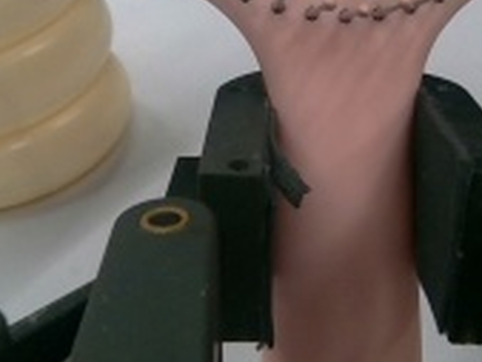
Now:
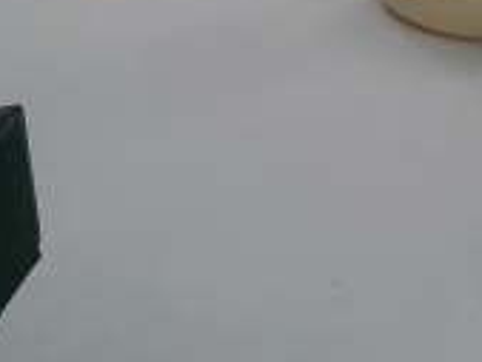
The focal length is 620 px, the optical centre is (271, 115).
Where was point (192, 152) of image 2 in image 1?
out of view
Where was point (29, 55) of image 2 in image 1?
out of view
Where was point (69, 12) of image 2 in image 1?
out of view
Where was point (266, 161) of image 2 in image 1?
out of view
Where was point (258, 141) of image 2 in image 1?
out of view
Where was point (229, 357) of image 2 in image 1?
out of view
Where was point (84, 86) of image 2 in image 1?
out of view
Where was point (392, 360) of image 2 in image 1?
out of view
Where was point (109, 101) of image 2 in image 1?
out of view
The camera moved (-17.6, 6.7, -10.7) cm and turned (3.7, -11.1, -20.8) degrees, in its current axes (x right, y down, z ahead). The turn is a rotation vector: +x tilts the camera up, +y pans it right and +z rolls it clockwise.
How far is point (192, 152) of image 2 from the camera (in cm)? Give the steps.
In image 1: out of view, so can't triangulate
Depth by eye ~ 24.8 cm
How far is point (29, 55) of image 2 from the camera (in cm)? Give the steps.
In image 1: out of view, so can't triangulate
Depth by eye ~ 30.2 cm
